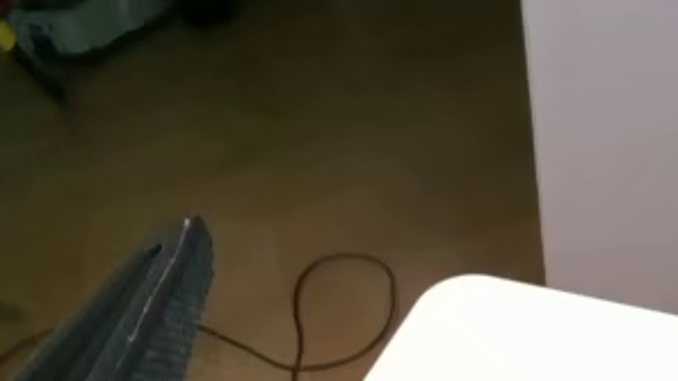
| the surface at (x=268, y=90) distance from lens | 2.392 metres |
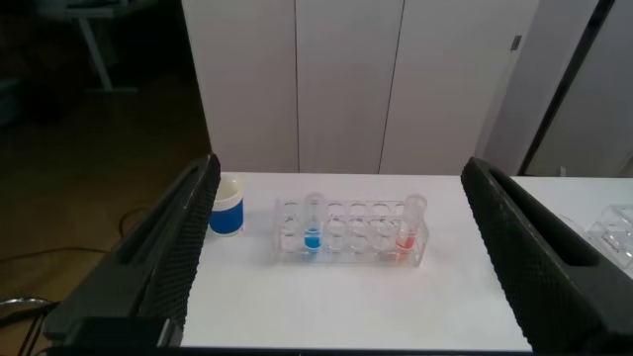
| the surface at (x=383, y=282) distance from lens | 0.488 metres |
